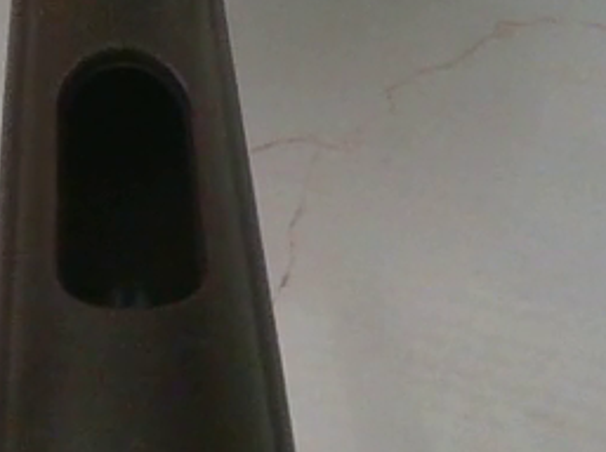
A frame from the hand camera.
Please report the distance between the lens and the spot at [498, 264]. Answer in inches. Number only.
7.8
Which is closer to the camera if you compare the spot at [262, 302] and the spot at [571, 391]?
spot at [262, 302]
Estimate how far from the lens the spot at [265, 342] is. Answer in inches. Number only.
2.9
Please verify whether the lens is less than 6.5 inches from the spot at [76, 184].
yes
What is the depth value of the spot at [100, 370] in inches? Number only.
2.6
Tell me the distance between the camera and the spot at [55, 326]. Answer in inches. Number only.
2.7
